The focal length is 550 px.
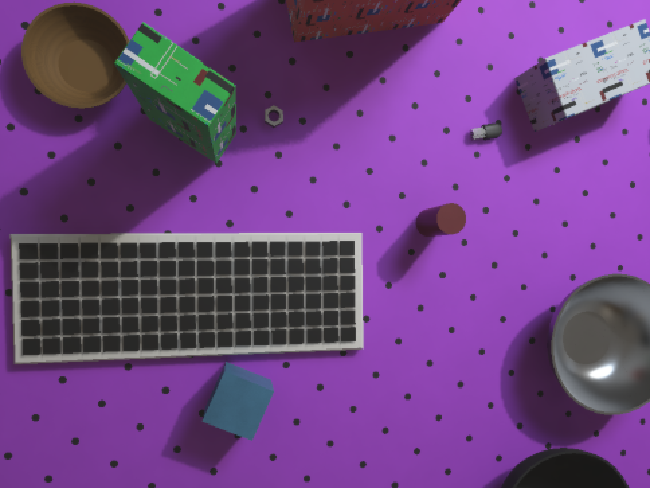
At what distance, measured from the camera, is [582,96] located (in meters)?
0.597

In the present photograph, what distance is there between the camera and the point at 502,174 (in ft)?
2.139

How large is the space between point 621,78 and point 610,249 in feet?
0.657

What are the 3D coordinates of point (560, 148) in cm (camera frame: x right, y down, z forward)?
(28.4, -11.4, 66.4)

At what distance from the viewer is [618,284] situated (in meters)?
0.633

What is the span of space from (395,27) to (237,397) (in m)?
0.438

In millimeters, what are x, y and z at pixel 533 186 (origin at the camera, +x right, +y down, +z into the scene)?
(250, -69, 658)

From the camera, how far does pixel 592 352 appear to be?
660mm

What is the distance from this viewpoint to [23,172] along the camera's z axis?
0.571m

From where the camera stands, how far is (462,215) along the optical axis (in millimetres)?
571

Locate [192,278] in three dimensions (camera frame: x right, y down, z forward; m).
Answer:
(-0.138, 0.037, 0.577)

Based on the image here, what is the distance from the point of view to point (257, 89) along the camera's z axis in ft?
2.000

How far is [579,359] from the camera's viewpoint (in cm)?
65.7

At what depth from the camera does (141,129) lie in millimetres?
590
